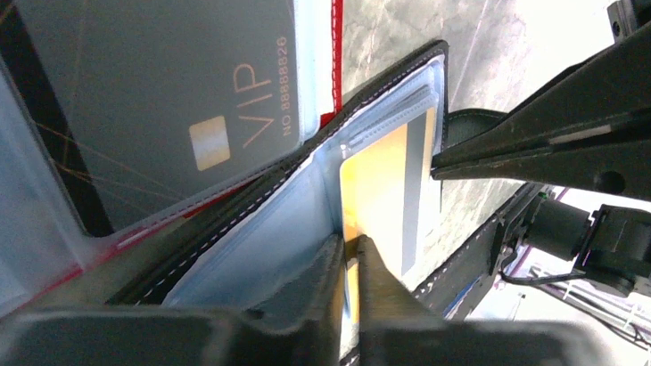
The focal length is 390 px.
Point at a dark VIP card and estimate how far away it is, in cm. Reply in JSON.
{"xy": [150, 63], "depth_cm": 6.7}
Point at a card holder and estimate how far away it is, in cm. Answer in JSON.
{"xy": [254, 250], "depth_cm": 11.0}
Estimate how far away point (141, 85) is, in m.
0.067
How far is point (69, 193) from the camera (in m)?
0.064
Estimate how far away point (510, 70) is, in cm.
24.7
